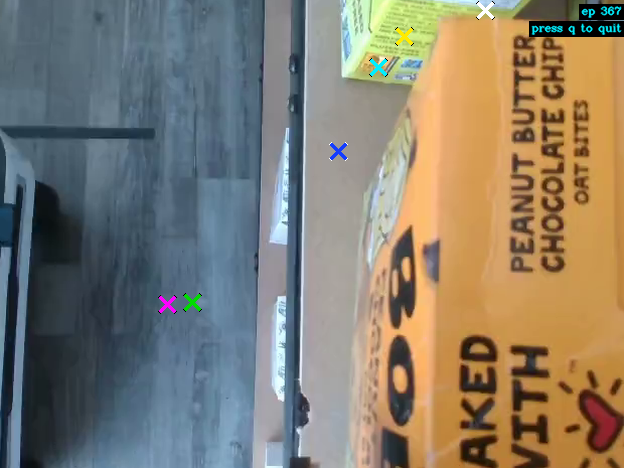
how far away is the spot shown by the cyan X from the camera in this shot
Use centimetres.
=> 26.0 cm
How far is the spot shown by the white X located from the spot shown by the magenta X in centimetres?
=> 81.3 cm
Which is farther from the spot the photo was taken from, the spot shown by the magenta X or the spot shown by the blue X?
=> the spot shown by the magenta X
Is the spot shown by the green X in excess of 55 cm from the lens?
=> yes
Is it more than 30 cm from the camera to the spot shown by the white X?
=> no
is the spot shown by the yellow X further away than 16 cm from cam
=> yes
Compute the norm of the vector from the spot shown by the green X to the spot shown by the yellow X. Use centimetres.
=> 77.8 cm
